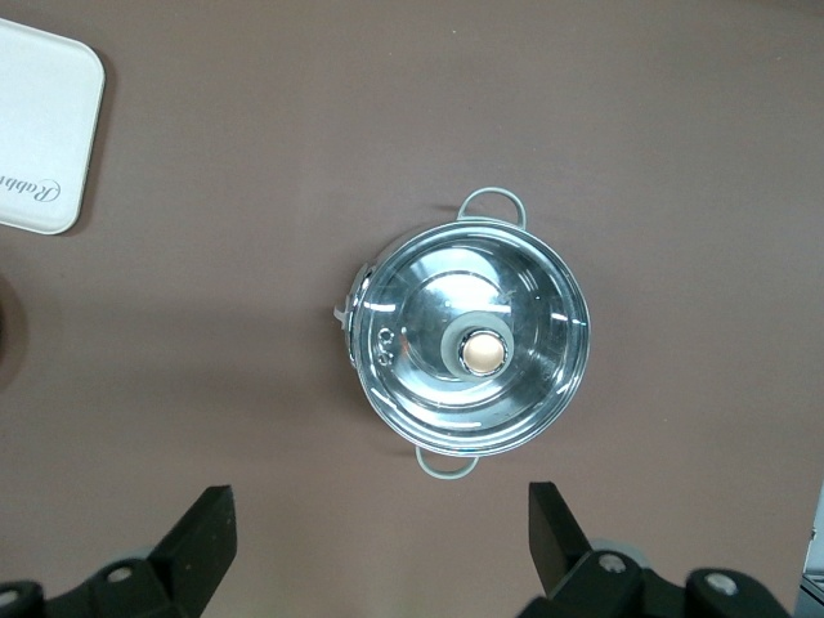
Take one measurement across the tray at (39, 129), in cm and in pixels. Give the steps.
Real size ≈ 22.3 cm
Edge pixels: (52, 34), (52, 234)
Size in the image = 234 - 34 = 200 px
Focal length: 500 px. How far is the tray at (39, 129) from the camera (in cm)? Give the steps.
Depth = focal length × real size / size in the image = 500 × 22.3 / 200 = 55.8 cm
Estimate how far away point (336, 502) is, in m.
0.650
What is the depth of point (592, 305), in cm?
64.2
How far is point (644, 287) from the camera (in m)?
0.644
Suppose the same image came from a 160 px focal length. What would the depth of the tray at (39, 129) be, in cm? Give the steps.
Depth = focal length × real size / size in the image = 160 × 22.3 / 200 = 17.8 cm
